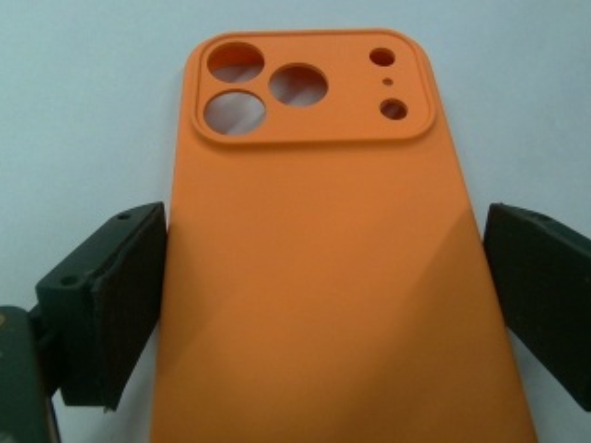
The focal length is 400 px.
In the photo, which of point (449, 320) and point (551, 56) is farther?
point (551, 56)

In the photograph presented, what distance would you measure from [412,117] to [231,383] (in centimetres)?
7.3

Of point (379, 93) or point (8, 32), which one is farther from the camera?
point (8, 32)

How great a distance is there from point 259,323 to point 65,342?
0.112 ft

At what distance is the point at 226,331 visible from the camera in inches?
3.09

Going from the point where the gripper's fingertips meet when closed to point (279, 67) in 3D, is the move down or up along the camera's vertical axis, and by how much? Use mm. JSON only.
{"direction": "up", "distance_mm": 43}

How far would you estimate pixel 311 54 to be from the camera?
0.108 meters

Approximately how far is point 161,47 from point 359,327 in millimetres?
117

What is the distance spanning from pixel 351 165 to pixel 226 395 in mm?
56

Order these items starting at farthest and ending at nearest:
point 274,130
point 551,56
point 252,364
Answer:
point 551,56 → point 274,130 → point 252,364

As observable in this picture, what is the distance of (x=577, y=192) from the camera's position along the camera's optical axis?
0.115 m

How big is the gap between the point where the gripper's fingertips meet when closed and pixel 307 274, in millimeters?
30

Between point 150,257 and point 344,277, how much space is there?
40 mm

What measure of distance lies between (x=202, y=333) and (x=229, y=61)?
0.259 feet

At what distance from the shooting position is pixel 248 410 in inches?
2.87

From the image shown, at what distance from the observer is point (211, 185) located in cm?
9.1

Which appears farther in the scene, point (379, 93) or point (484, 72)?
point (484, 72)

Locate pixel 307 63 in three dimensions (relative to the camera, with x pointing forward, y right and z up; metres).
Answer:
(0.106, 0.003, 0.042)

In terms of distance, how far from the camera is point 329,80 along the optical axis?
0.104 metres

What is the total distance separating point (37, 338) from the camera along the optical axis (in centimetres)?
6.1

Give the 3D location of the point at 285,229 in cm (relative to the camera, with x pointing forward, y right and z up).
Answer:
(8.7, -0.2, -0.2)

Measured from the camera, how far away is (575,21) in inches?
5.79

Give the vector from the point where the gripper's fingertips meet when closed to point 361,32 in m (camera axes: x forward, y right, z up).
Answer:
(0.000, 0.012, 0.055)

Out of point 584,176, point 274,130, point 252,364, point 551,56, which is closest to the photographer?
point 252,364

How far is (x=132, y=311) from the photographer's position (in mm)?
72

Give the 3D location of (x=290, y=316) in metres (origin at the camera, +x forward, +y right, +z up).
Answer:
(0.080, -0.001, -0.019)

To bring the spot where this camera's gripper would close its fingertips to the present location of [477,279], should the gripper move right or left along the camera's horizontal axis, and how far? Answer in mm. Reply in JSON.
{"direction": "right", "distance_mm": 31}
